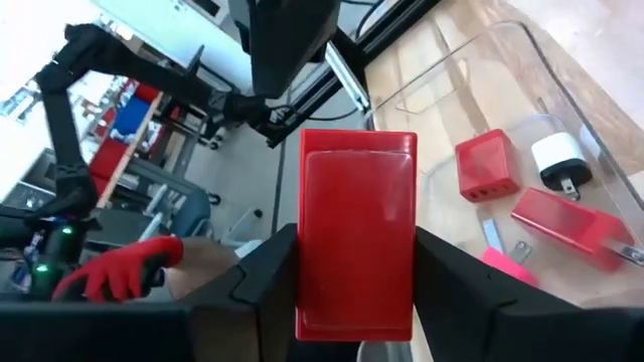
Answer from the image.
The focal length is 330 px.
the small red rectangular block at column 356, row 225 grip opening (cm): 3.4
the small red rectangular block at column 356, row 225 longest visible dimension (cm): 6.0
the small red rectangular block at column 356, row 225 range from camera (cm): 9.4
